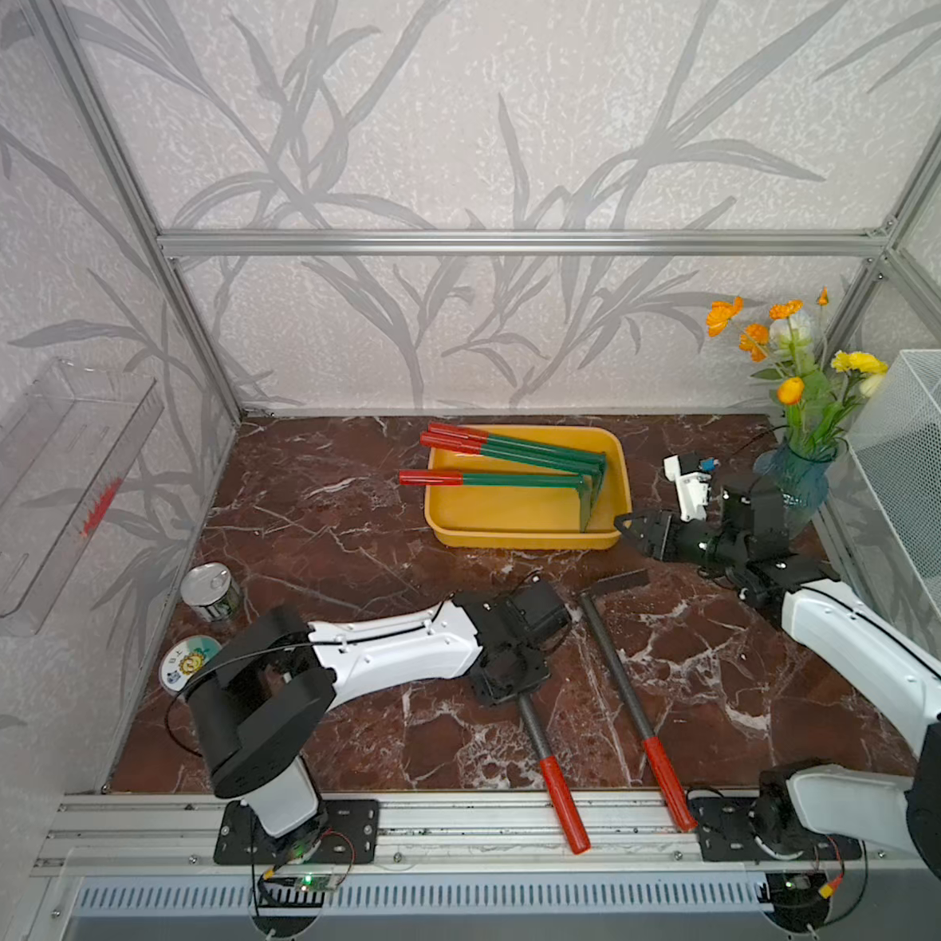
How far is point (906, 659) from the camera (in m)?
0.492
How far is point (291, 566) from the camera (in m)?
1.010
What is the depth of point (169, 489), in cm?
104.2
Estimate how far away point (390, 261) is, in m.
1.013
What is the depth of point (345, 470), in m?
1.146
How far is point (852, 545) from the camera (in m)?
1.084
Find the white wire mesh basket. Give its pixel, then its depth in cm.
(927, 461), 99.1 cm
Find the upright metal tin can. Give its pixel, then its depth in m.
(209, 588), 0.915 m
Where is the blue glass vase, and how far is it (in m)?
(797, 472), 0.929 m
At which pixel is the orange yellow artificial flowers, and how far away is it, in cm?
(814, 394), 89.1 cm
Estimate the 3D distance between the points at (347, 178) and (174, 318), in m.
0.414
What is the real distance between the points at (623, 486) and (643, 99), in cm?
58.9
